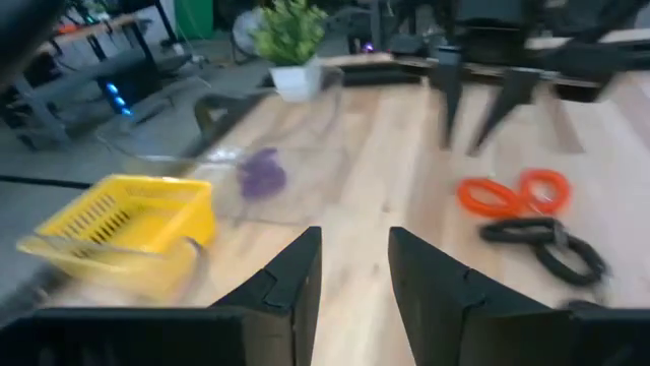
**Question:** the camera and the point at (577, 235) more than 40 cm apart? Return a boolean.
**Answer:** false

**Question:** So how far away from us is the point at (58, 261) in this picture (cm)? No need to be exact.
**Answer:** Around 30 cm.

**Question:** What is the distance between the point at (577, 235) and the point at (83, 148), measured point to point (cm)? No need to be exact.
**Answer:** That's roughly 370 cm.

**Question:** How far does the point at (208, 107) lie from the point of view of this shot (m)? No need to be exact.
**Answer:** I'd say 0.60 m.

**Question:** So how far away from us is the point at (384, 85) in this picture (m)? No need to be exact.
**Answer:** Close to 0.60 m.

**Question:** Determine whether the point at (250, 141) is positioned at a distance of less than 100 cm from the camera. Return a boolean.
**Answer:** true

